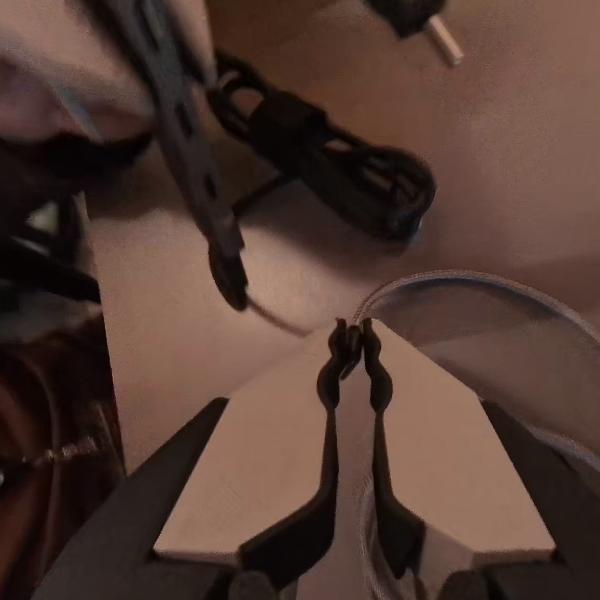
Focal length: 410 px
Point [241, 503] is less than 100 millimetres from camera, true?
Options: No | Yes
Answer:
Yes
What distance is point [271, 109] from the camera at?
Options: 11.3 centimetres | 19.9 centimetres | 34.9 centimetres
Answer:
19.9 centimetres
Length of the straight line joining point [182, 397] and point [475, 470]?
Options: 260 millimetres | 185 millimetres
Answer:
185 millimetres
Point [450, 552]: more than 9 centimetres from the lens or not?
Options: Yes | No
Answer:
No
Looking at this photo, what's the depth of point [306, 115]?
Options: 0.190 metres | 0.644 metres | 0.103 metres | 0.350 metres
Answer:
0.190 metres
